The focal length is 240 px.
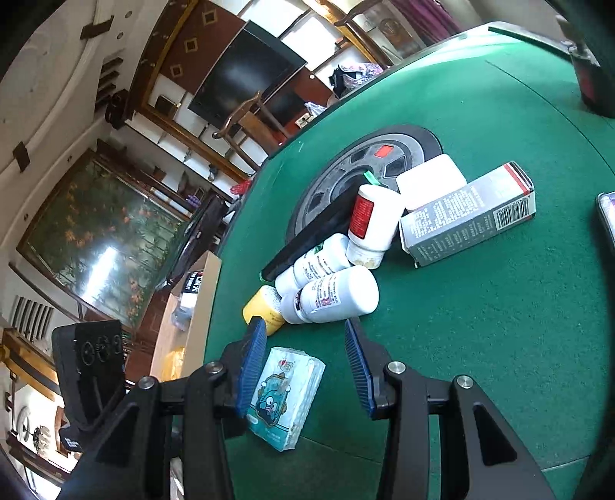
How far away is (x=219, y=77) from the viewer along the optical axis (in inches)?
66.75

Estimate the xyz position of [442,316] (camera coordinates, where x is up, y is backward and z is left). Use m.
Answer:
(-0.033, -0.120, -0.080)

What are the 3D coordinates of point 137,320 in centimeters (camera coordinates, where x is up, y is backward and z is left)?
(-78.2, -242.3, 218.5)

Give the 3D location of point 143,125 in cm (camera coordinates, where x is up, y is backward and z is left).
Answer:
(180.1, -222.6, 217.2)

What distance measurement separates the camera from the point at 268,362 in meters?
0.177

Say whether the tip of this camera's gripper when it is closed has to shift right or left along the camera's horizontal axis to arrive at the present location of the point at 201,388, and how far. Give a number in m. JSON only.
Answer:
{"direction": "left", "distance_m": 0.035}

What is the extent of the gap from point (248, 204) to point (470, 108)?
56.1 centimetres

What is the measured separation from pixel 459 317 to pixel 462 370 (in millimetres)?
31

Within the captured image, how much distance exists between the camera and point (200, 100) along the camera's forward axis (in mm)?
1930

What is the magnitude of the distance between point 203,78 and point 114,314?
2987 mm

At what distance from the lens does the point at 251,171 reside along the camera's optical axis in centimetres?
292.0

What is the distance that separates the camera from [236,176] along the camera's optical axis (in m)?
2.902

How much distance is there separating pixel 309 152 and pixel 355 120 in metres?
0.129

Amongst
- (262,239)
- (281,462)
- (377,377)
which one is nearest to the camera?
(377,377)

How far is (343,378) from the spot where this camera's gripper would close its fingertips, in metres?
0.055

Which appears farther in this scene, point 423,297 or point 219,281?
point 219,281

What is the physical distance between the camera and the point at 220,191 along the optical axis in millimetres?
3117

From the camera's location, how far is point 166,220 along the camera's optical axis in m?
3.041

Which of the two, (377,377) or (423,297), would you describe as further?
(423,297)

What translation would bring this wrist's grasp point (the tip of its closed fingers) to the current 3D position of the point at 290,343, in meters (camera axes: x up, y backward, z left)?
(-0.040, -0.078, 0.015)

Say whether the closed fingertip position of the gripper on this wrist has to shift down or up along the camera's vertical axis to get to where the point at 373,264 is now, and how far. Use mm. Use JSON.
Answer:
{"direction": "up", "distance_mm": 33}

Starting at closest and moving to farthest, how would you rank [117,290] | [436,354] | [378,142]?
[436,354] → [378,142] → [117,290]

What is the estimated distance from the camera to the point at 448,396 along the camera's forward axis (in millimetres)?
61

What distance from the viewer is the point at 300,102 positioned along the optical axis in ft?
6.489

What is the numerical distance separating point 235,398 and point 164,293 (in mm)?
2156

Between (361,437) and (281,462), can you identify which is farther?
(281,462)

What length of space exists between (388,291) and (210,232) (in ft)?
6.263
